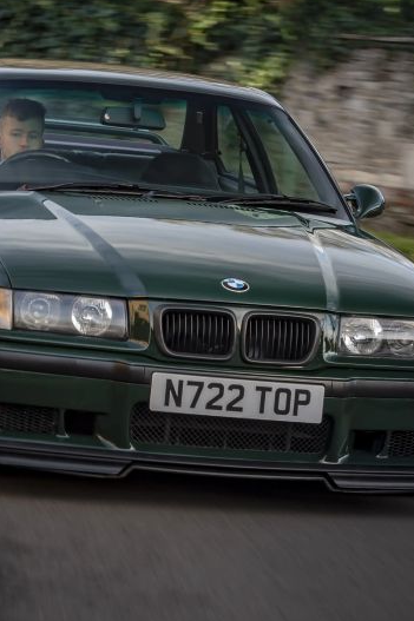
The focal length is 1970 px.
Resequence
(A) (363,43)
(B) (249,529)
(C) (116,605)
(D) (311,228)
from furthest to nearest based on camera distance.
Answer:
(A) (363,43), (D) (311,228), (B) (249,529), (C) (116,605)

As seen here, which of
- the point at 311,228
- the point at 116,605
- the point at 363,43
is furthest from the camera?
the point at 363,43

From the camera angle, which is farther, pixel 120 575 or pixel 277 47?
pixel 277 47

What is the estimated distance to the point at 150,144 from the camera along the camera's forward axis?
799 cm

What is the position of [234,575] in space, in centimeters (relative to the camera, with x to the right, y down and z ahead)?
(8, 75, 557)

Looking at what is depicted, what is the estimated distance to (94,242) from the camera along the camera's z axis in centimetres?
664

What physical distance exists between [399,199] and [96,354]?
1356 centimetres

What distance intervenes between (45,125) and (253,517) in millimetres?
2097

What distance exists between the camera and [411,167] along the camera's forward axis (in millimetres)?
19813

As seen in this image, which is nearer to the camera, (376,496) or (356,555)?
(356,555)

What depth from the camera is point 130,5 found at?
21.1 metres

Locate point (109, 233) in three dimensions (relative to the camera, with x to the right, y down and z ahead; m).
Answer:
(-0.34, -0.26, 6.75)

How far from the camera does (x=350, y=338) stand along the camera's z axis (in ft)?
21.4

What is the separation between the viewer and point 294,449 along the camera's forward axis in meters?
6.49

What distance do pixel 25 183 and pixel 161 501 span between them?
153 centimetres

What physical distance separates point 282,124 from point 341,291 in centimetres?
193

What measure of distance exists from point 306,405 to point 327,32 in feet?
46.2

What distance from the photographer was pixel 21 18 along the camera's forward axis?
2167 cm

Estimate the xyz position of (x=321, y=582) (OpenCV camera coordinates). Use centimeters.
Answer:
(32, 77, 559)

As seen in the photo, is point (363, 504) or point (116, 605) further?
point (363, 504)

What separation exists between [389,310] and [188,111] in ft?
6.53

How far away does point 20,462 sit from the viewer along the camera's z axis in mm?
6341

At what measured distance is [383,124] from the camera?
20.0m
